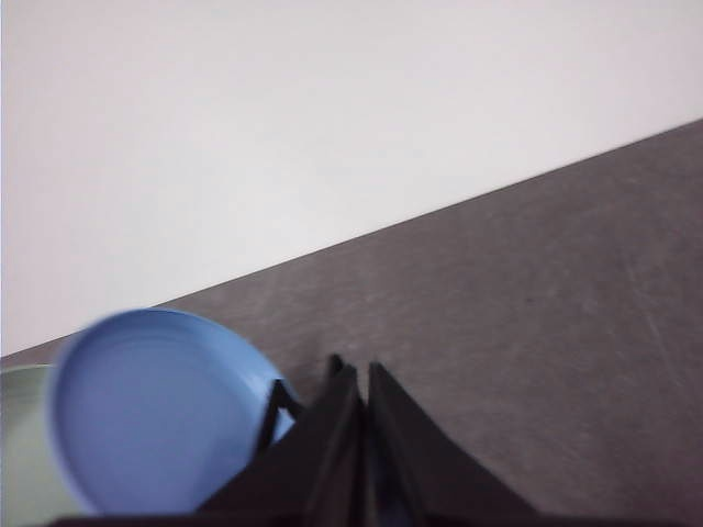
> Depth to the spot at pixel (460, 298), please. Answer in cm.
53.0
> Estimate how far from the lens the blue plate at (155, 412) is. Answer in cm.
35.7
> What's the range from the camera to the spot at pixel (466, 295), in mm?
530
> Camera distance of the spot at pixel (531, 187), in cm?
69.7
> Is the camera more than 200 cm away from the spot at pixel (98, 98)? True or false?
false
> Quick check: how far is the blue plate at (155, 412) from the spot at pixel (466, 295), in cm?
32.1
